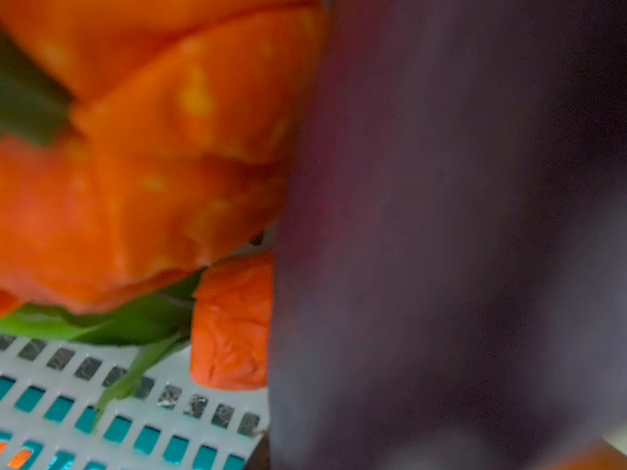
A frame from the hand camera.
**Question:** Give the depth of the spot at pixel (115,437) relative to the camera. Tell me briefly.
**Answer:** Approximately 12.5 cm.

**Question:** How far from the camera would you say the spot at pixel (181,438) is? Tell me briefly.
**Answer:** Estimated at 12.8 cm.

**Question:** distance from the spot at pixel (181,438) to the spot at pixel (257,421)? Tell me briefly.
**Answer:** About 2.6 cm apart.

